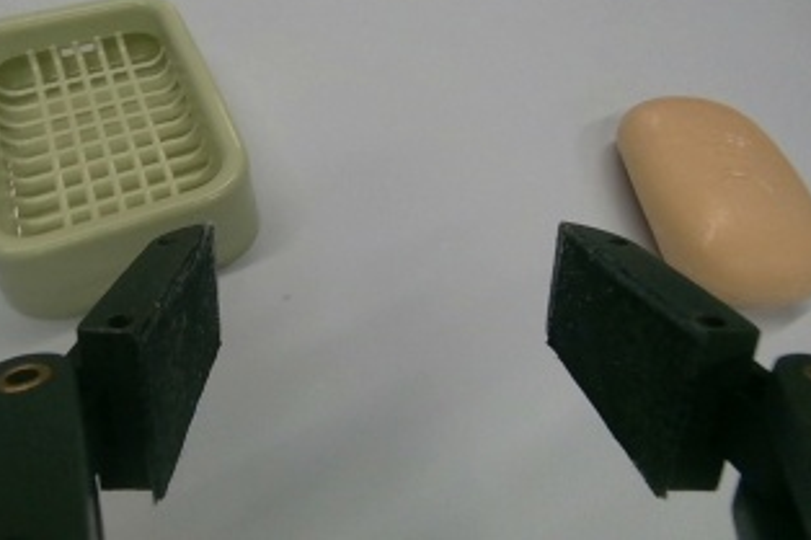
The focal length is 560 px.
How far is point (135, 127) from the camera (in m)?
0.209
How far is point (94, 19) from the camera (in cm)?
22.3
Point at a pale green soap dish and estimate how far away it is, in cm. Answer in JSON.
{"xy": [102, 161], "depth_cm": 19.1}
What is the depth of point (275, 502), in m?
0.146
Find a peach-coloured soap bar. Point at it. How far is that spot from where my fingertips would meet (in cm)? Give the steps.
Where the fingertips would meet: pixel (373, 267), depth ≈ 11.4 cm
Peach-coloured soap bar: pixel (729, 210), depth ≈ 18.1 cm
Forward = object depth − fingertip depth = 18.1 − 11.4 = 6.7 cm
Right of the fingertips ≈ 12.2 cm
Down from the fingertips ≈ -1.4 cm
Distance = √(forward² + right² + down²) = √(6.7² + 12.2² + (-1.4)²) = 14.0 cm
